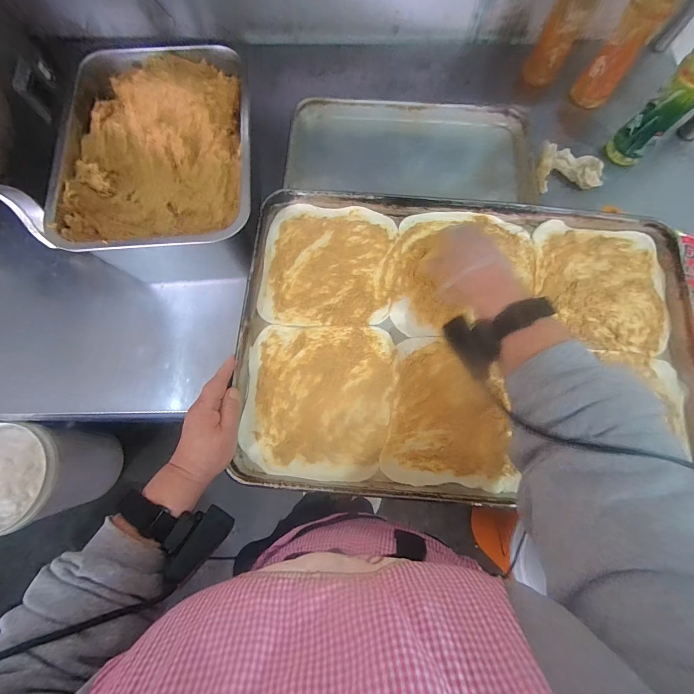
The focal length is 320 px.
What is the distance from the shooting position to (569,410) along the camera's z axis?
25.7cm

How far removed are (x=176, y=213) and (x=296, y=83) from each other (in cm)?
42.7

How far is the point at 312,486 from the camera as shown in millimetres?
372

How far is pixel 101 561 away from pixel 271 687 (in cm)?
20.0

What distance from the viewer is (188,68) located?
0.48m

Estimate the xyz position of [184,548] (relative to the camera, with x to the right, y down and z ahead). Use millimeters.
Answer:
(-155, 192, 305)

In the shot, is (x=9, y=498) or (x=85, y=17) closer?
(x=85, y=17)

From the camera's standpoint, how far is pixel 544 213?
1.550ft

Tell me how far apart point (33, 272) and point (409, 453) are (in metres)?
0.73

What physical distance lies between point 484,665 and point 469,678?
11 millimetres

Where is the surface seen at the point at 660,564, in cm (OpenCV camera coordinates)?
(16.8, 11.6, 17.1)

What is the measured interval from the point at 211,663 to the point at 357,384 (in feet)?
0.94

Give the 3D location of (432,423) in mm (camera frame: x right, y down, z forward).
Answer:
(109, 98, 409)

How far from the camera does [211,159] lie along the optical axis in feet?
1.61

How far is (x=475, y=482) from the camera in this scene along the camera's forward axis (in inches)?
15.48

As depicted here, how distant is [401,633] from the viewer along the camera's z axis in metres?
0.17

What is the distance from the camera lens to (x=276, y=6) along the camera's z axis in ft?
2.23

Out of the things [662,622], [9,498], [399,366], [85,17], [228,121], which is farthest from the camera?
[9,498]

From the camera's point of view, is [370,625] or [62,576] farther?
[62,576]

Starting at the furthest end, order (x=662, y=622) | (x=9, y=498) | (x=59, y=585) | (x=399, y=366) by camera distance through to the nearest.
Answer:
(x=9, y=498), (x=399, y=366), (x=59, y=585), (x=662, y=622)

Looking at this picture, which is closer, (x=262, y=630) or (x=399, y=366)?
(x=262, y=630)

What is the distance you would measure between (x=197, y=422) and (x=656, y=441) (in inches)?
15.85

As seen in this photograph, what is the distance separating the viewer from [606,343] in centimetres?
43.6
